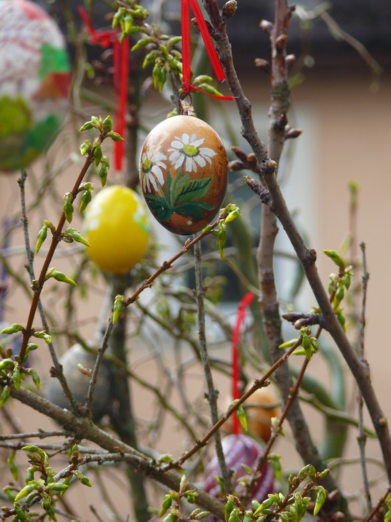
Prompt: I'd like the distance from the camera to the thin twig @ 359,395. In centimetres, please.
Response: 55.0 centimetres

